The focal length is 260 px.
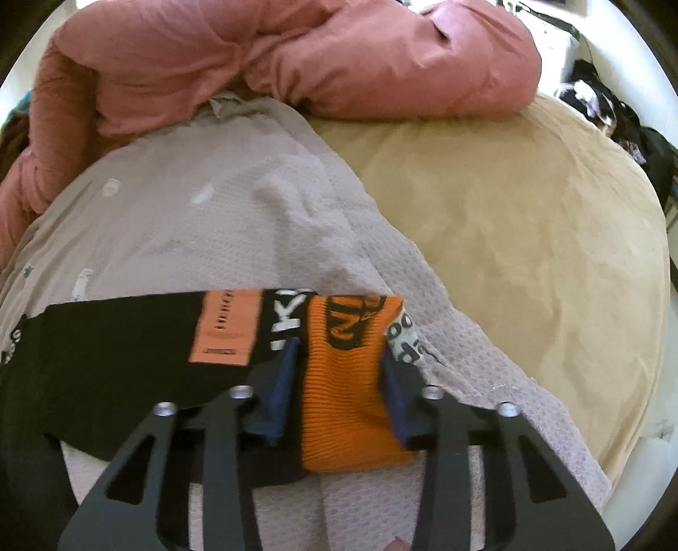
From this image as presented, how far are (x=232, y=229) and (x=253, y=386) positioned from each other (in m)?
0.13

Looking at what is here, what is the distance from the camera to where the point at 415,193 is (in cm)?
19.3

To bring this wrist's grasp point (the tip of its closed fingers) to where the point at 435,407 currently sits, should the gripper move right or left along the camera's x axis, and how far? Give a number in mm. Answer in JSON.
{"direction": "right", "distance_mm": 30}

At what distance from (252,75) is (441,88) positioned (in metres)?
0.26

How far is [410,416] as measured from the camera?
7.0cm

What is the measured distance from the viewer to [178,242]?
0.595 feet

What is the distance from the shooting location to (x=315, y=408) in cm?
9.1

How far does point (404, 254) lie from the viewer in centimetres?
14.5

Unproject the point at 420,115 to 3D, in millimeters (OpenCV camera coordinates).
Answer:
(102, -199, 260)

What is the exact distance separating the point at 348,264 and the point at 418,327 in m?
0.05

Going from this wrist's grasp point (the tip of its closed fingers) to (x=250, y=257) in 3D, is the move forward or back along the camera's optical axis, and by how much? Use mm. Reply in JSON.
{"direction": "forward", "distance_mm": 34}

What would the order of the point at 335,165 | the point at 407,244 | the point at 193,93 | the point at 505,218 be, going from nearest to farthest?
the point at 407,244, the point at 505,218, the point at 335,165, the point at 193,93

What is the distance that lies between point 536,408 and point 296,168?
0.729 ft

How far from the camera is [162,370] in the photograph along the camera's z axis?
0.400 ft

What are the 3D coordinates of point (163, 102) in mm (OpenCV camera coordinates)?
(-282, -287, 278)

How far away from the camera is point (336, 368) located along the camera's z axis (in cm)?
10.1

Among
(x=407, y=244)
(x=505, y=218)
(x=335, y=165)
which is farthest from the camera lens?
(x=335, y=165)

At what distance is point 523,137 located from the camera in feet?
0.84

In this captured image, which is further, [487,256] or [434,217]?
[434,217]

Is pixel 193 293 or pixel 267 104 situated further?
pixel 267 104

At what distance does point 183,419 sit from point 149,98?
47.0 centimetres

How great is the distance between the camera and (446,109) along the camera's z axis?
252 millimetres

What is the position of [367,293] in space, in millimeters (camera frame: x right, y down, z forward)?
(15, 7, 125)

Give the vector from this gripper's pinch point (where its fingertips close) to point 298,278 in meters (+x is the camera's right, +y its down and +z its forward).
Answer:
(-0.022, -0.036, 0.014)

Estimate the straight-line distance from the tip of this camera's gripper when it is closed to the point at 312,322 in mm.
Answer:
24

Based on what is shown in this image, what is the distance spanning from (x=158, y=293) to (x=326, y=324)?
0.13 meters

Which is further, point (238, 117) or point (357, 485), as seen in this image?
point (238, 117)
